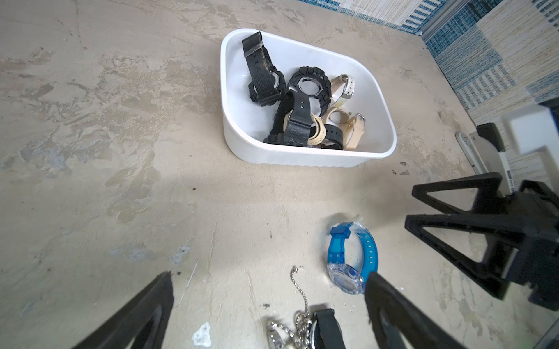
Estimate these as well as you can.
**Distance from the jaw tips to the blue watch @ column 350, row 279 along the approach axis? Tell me briefly.**
Around 2.9 in forward.

**How much do I need to move up or down, in my own frame, to center the gripper on the white tub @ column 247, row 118? Tell me briefly.**
It's 1.0 in up.

**Determine the axial distance between the fingertips and the white tub. Tell me briefly.**
Roughly 8.3 in ahead of the tips.

